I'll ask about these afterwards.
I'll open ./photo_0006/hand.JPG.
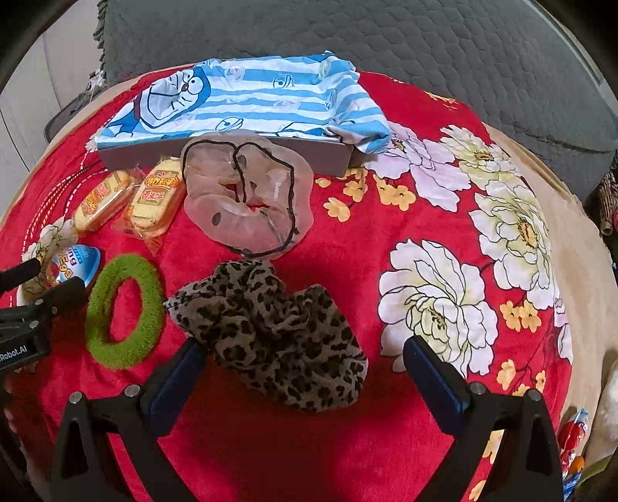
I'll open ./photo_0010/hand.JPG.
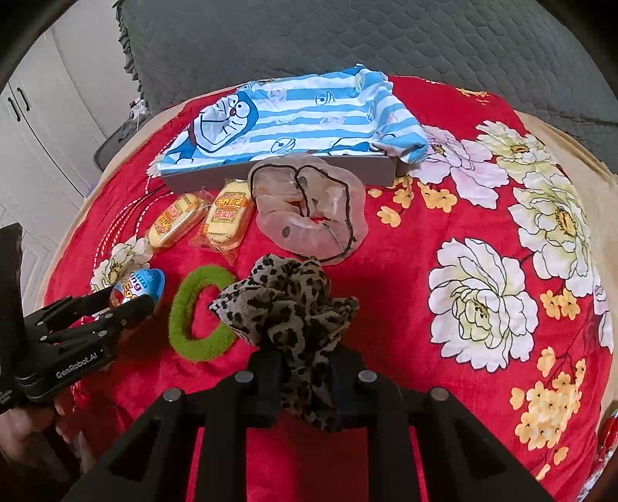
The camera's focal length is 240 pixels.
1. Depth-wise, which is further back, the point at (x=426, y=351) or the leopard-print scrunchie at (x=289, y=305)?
point at (x=426, y=351)
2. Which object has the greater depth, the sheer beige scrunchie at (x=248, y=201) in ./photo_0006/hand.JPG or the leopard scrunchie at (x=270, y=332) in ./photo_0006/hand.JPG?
sheer beige scrunchie
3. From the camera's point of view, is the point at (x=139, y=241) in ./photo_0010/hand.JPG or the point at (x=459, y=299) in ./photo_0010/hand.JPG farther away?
point at (x=139, y=241) in ./photo_0010/hand.JPG
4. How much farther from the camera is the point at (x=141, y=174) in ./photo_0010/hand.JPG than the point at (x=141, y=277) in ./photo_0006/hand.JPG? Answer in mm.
192
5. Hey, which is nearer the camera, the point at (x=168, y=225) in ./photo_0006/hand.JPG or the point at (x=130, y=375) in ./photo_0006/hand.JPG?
point at (x=130, y=375) in ./photo_0006/hand.JPG
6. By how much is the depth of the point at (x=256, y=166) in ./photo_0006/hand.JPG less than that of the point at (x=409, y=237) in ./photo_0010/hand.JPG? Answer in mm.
34
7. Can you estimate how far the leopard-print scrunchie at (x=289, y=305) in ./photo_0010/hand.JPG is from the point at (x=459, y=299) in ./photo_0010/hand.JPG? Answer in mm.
132
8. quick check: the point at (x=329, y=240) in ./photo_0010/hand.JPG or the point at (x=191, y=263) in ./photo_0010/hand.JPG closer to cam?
point at (x=329, y=240) in ./photo_0010/hand.JPG
